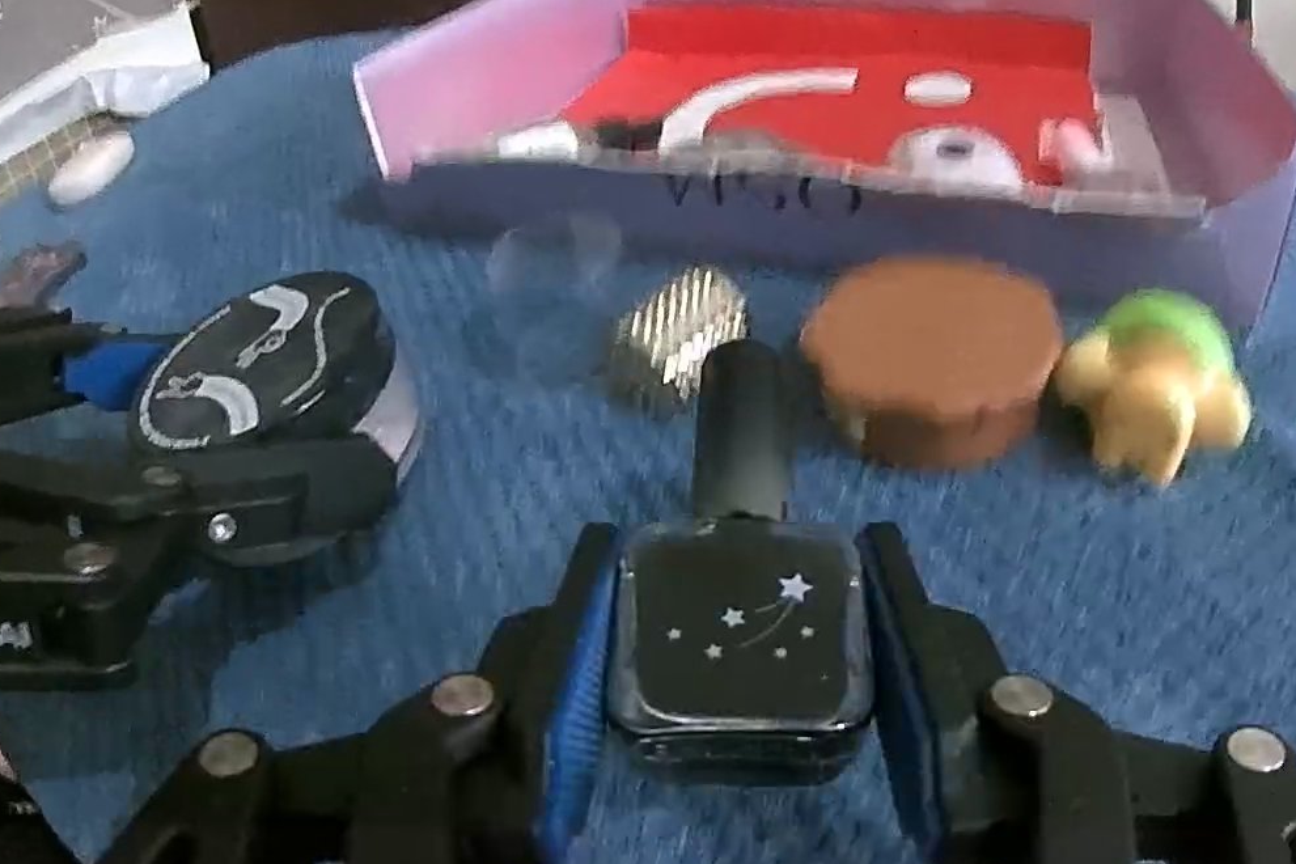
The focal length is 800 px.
<question>Tell me which of the studded metallic cylinder and the yellow-green toy is more distant from the lens.</question>
<answer>My answer is the studded metallic cylinder.</answer>
<question>Can you tell whether the brown round container is broader than 10 centimetres? Return a boolean.</question>
<answer>false</answer>
<question>How far is the shallow pink cardboard box at (x=1253, y=233) from the square glossy black polish bottle at (x=742, y=646) in cm?</question>
<answer>It's about 18.1 centimetres.</answer>
<question>Give the depth of the square glossy black polish bottle relative to the camera. Give it in cm.</question>
<answer>Roughly 10.1 centimetres.</answer>
